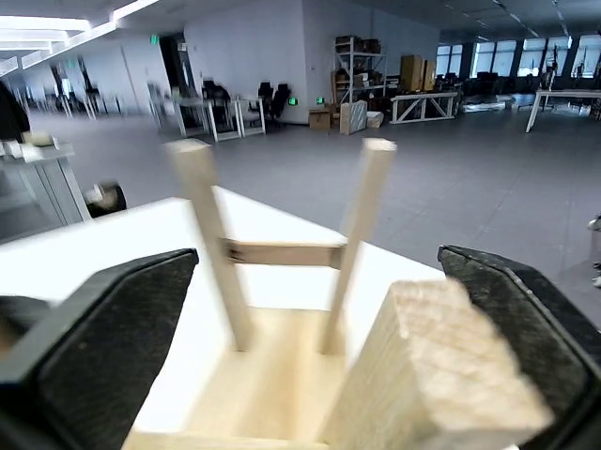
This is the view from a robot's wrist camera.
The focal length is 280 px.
From the spot at column 222, row 296, how far is the spot at column 411, row 325? (Unit: centimetres)
=> 19.3 centimeters
From the spot at column 463, row 252, how far is the spot at column 542, row 318? (Unit: centimetres)
=> 2.9 centimeters
From the spot at column 341, row 345, how far is the spot at column 120, row 324? (Unit: centimetres)
=> 26.7 centimeters
How far from the camera would you say the spot at column 331, row 249 is? (Unit: centimetres)
=> 21.7 centimeters
Check whether the distance from the camera to the spot at column 542, row 318 exceeds 2 centimeters. (Y/N)
=> Y
Need depth of the spot at column 120, row 324 from the camera. (Unit: centimetres)
=> 6.3 centimeters
The spot at column 341, row 345 further away than the spot at column 222, row 296? (Y/N)
=> Y
Is the spot at column 463, row 252 less than 5 centimeters from the camera? (Y/N)
=> N
